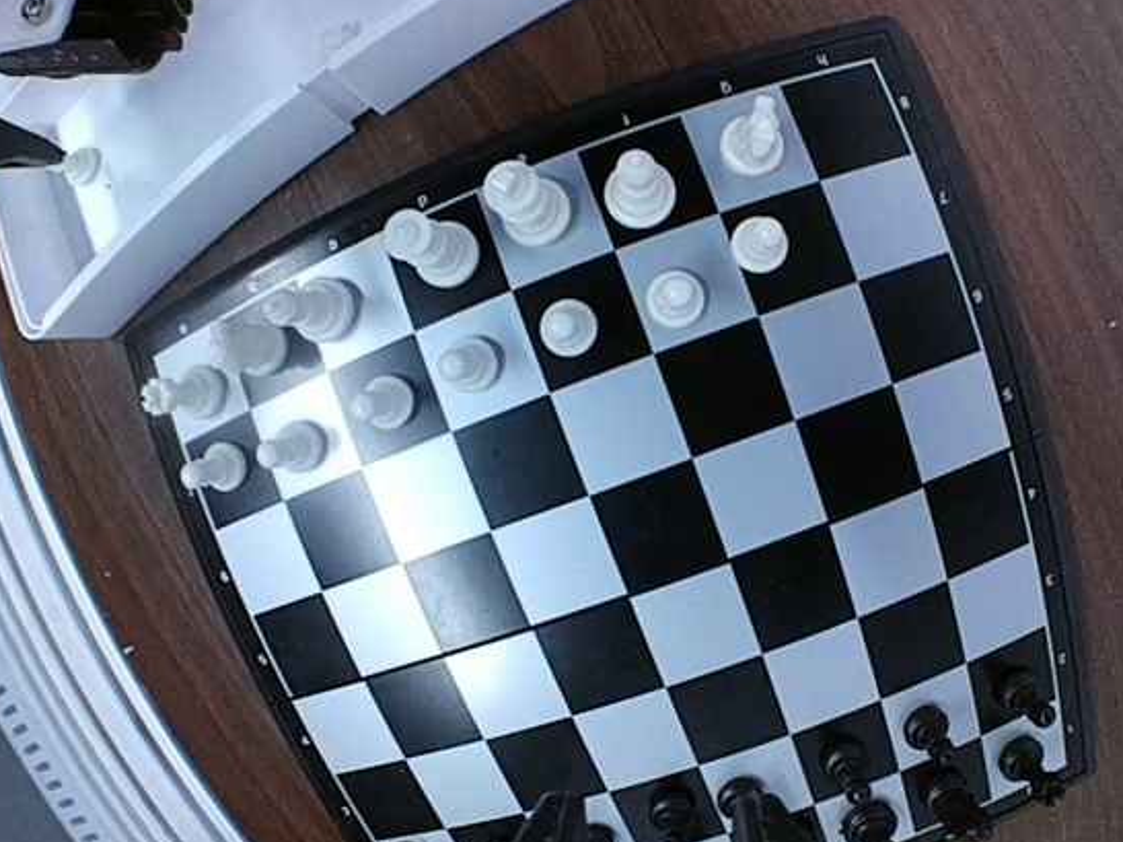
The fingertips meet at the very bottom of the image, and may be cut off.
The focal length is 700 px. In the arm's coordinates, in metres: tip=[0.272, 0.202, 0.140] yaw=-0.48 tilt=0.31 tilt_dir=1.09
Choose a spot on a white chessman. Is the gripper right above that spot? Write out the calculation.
White chessman: pixel (529, 202)
Spot straight below the gripper: (657, 602)
Gap right in the image ≈ -0.028 m
Gap up in the image ≈ 0.107 m
Image right, in the arm's axes = (cos(yaw), sin(yaw)) = (cos(-0.48), sin(-0.48)) = (0.887, -0.462)
Image up, in the arm's axes = (-sin(yaw), cos(yaw)) = (0.462, 0.887)
Move = gap right * image right + gap up * image up = -0.028 * (0.887, -0.462) + 0.107 * (0.462, 0.887) = (0.025, 0.108) m
Target = tip + move = (0.272, 0.202) + (0.025, 0.108) = (0.297, 0.310) m
Distance to move = sqrt(0.025^2 + 0.108^2) = 0.111 m
Lined up (within 0.02 m)? 0.111 >= 0.02, so no
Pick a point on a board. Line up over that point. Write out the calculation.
Board: pixel (694, 554)
Spot straight below the gripper: (657, 602)
Gap right in the image ≈ 0.010 m
Gap up in the image ≈ 0.014 m
Image right, in the arm's axes = (cos(yaw), sin(yaw)) = (cos(-0.48), sin(-0.48)) = (0.887, -0.462)
Image up, in the arm's axes = (-sin(yaw), cos(yaw)) = (0.462, 0.887)
Move = gap right * image right + gap up * image up = 0.010 * (0.887, -0.462) + 0.014 * (0.462, 0.887) = (0.015, 0.008) m
Target = tip + move = (0.272, 0.202) + (0.015, 0.008) = (0.287, 0.210) m
Distance to move = sqrt(0.015^2 + 0.008^2) = 0.017 m
Already lined up (within 0.02 m)? 0.017 < 0.02, so yes
